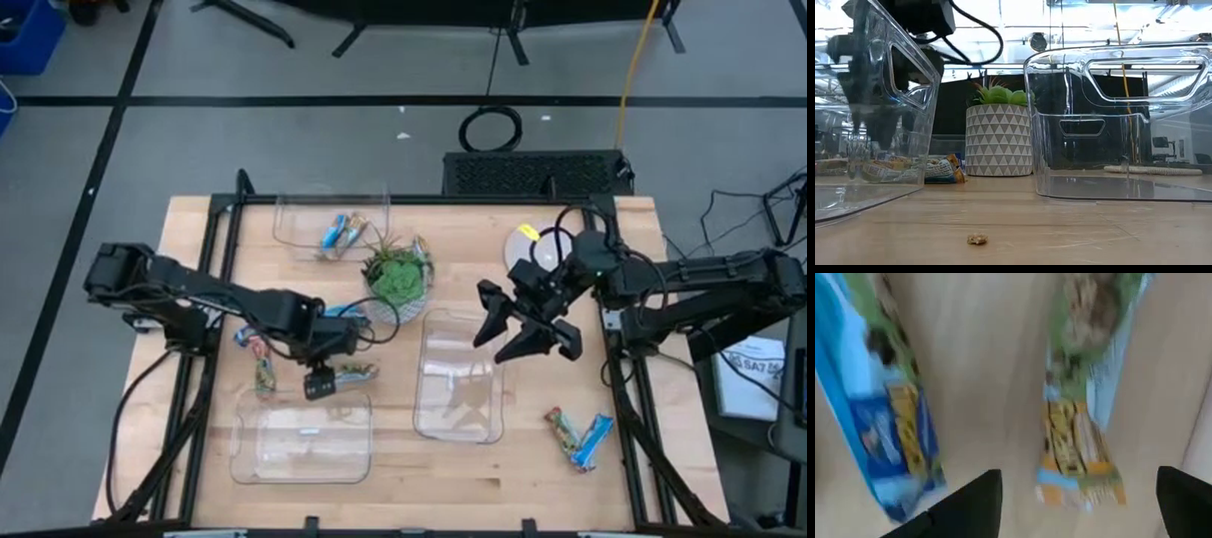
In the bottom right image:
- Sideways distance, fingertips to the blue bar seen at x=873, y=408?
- 0.069 metres left
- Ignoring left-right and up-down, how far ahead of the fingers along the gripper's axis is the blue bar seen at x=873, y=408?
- 0.008 metres
